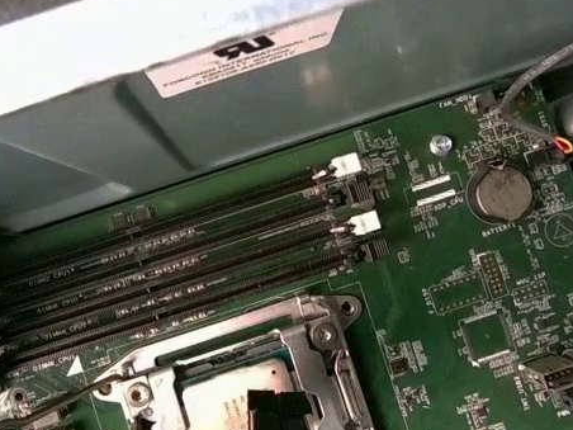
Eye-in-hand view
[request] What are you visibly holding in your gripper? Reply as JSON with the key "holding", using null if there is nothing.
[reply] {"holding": null}
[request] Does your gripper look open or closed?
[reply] It looks closed.
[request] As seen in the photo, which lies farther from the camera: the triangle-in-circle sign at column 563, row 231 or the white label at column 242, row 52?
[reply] triangle-in-circle sign
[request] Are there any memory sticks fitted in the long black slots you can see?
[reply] No, they look empty.
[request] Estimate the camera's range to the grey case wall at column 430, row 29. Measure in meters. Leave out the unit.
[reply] 0.103
